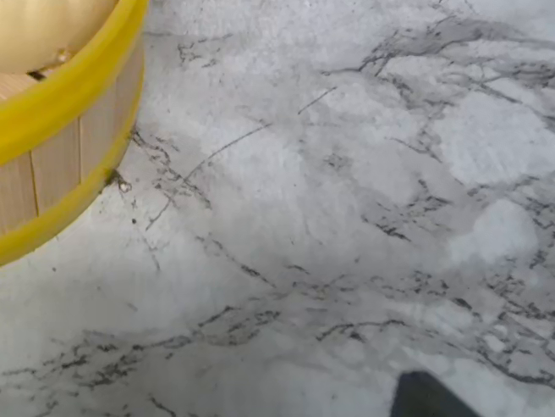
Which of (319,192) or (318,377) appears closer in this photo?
(318,377)

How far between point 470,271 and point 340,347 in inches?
2.30

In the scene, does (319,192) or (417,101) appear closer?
(319,192)

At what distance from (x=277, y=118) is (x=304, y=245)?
52 mm

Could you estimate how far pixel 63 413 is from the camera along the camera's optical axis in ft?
0.55

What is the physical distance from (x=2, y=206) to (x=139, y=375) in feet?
0.21

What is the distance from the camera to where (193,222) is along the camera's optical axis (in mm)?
207

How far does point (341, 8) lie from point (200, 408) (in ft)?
0.61

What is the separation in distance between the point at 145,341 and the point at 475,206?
13.6cm

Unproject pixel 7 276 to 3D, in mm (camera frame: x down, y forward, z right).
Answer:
(22, 177, -88)

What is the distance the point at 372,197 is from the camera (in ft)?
0.77

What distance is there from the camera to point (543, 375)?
22.1 centimetres

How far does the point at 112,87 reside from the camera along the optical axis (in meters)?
0.16

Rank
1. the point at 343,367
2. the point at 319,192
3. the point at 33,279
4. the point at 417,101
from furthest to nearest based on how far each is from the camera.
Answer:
the point at 417,101 → the point at 319,192 → the point at 343,367 → the point at 33,279

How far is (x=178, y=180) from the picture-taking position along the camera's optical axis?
0.696 feet

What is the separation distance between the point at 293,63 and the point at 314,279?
3.67 inches

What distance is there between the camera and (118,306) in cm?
18.5

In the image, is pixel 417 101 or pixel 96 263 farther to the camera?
pixel 417 101

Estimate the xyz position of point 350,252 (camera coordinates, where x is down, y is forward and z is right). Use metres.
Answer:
(0.013, 0.221, 0.023)

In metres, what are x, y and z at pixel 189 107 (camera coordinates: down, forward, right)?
(-0.038, 0.229, -0.036)

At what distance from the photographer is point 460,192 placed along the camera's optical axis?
0.25 m

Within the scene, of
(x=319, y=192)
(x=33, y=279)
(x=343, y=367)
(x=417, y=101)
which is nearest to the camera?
(x=33, y=279)

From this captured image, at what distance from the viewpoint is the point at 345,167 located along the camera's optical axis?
0.779ft
